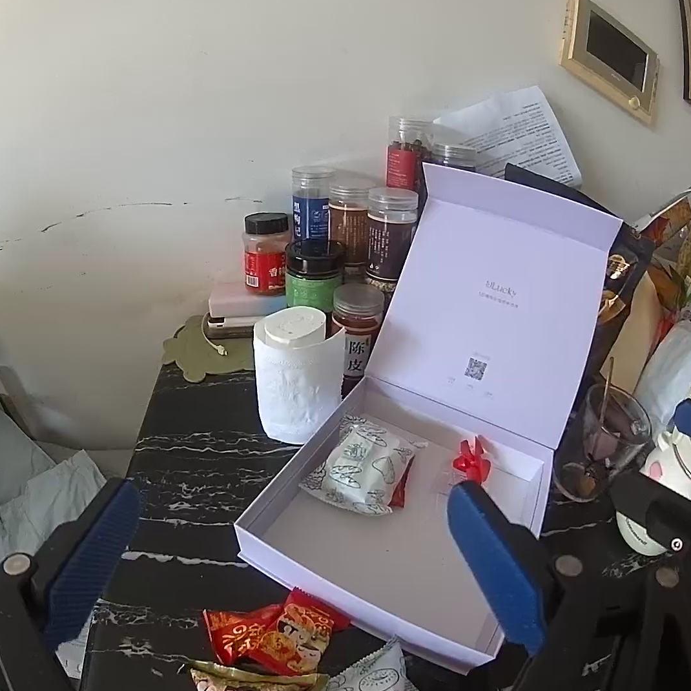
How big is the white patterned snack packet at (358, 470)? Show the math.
Actual size ≈ 8.4 cm
Edges: (340, 507), (381, 426)
Apparent size = √((381 - 340)² + (507 - 426)²) = 91 px
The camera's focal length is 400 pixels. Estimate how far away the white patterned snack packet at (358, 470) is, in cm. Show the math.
Distance = focal length · actual size / apparent size = 400 · 8.4 / 91 = 36.9 cm
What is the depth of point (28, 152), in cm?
44.6
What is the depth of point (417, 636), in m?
0.222
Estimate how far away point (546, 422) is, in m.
0.335
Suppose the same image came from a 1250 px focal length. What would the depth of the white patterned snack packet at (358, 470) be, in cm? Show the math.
Distance = focal length · actual size / apparent size = 1250 · 8.4 / 91 = 115.4 cm
